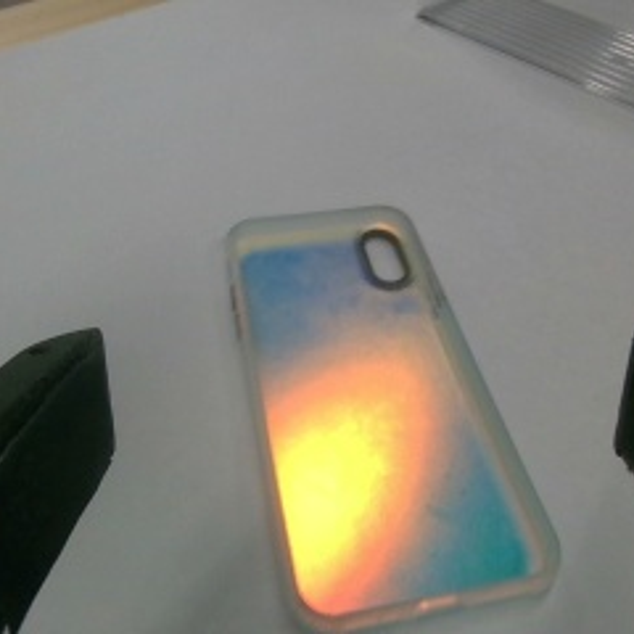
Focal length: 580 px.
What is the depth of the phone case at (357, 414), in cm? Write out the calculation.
Real size: about 7.8 cm
Edge pixels: (258, 435), (486, 389)
Size in pixels = sqrt((486 - 258)^2 + (435 - 389)^2) = 233 px
Depth = focal length * real size / size in pixels = 580 * 7.8 / 233 = 19.4 cm
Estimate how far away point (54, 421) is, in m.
0.073
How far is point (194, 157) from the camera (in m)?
0.266
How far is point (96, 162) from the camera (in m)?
0.259
